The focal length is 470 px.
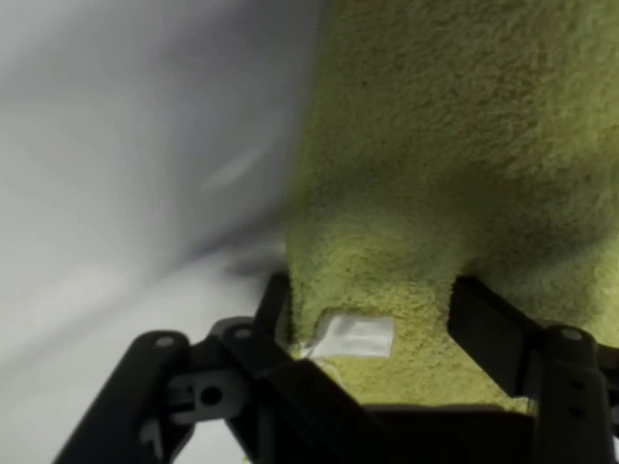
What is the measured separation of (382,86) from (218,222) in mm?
64

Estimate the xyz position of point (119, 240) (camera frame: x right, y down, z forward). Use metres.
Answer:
(-0.061, 0.003, 0.149)

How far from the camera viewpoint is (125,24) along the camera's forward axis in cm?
12.1

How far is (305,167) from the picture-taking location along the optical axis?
13.7 cm

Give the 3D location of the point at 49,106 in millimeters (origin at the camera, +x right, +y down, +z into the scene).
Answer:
(-73, -35, 129)

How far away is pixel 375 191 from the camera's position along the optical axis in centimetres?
13.8

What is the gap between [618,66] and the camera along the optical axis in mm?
126

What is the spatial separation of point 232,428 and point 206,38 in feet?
0.334

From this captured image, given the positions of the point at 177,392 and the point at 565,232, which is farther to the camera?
the point at 565,232

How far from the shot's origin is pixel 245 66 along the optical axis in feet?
0.418

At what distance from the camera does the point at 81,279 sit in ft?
0.509

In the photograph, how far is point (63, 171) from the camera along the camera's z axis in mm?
138

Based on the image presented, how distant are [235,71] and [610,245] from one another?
0.121 m

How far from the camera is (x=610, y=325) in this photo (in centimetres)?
15.8

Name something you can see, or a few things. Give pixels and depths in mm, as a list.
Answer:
- white tag [357, 336]: 154 mm

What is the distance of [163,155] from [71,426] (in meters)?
0.125

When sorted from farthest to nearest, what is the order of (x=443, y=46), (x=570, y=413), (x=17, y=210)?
(x=17, y=210)
(x=443, y=46)
(x=570, y=413)

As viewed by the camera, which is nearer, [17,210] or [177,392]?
[177,392]
